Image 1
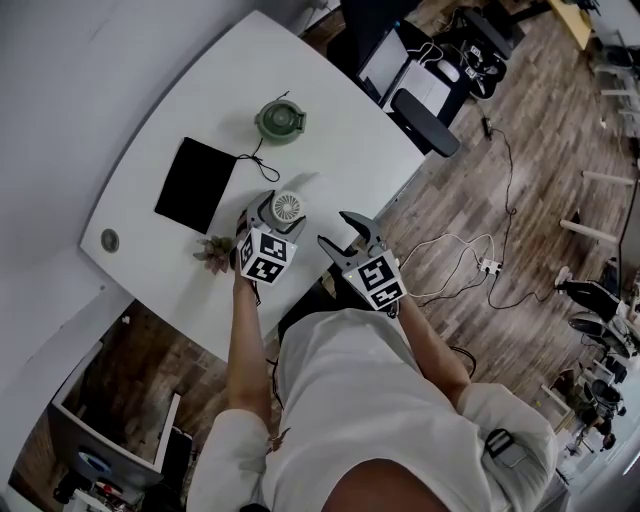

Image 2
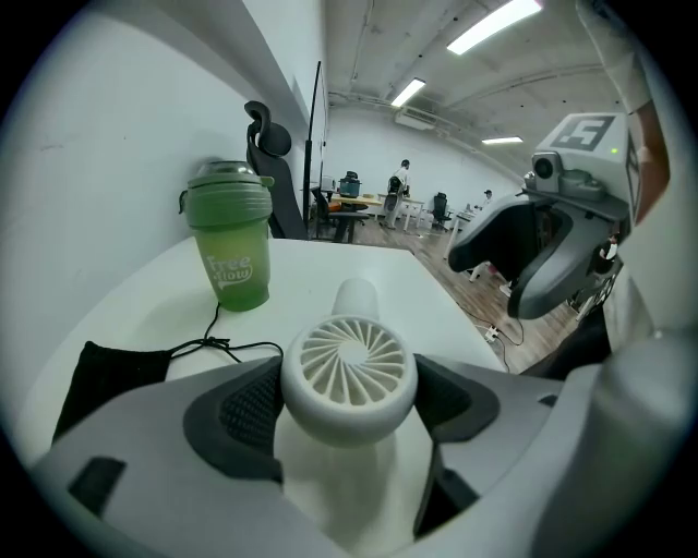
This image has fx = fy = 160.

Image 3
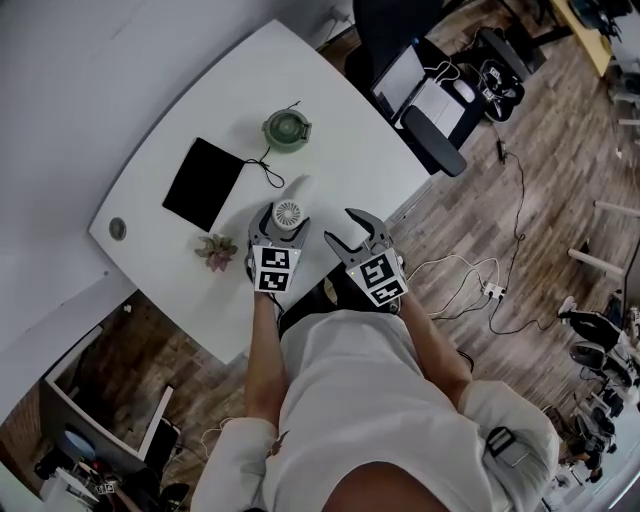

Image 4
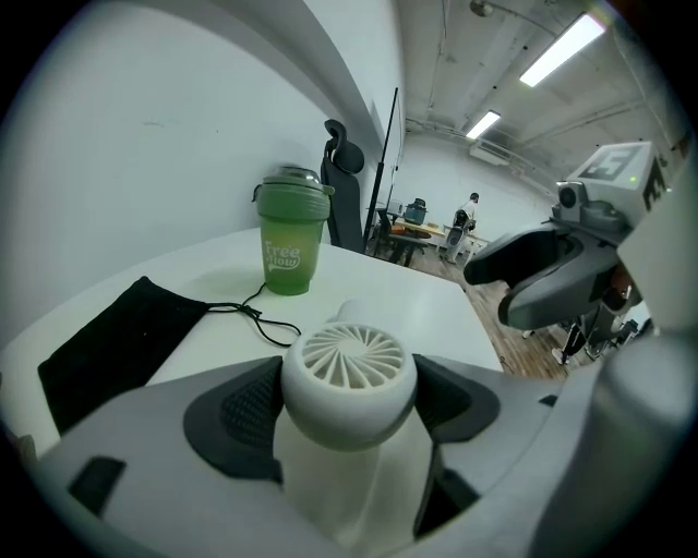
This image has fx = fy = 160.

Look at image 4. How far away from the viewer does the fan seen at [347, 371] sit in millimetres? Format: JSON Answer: {"value_mm": 83}
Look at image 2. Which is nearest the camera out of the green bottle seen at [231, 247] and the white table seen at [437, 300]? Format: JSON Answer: {"value": "green bottle"}
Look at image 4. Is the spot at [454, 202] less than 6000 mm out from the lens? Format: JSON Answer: {"value": true}
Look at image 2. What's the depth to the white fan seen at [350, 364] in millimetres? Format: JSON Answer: {"value_mm": 87}
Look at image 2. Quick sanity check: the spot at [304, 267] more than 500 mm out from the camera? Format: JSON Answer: {"value": false}
